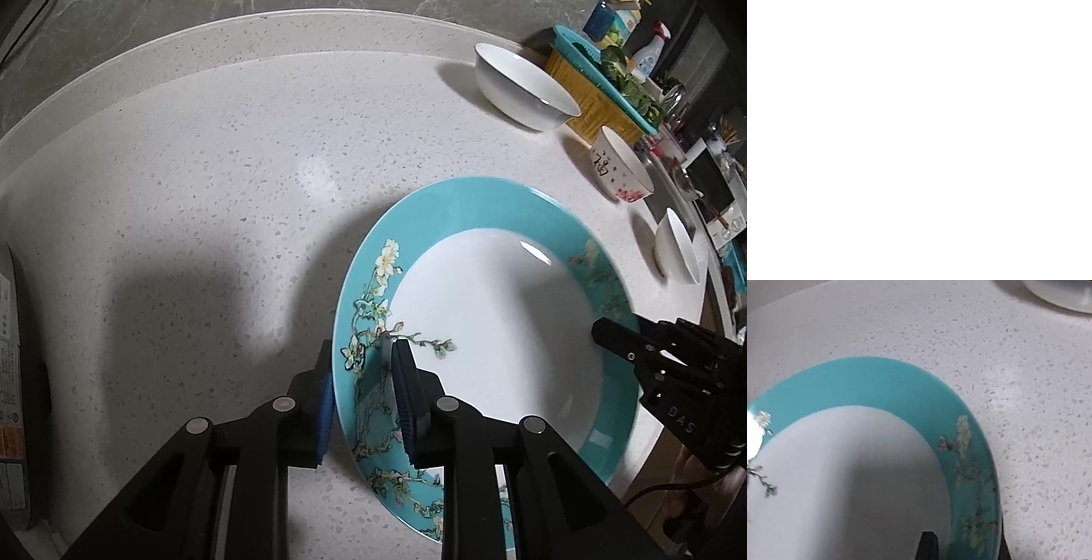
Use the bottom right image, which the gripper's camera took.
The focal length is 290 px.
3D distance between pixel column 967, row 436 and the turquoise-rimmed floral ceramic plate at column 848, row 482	3.6 in
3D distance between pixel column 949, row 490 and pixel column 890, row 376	3.5 in
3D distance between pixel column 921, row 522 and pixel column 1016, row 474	2.7 in
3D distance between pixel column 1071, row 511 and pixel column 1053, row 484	0.8 in
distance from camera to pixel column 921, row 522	6.4 in
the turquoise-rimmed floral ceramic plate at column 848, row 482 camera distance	7.5 in
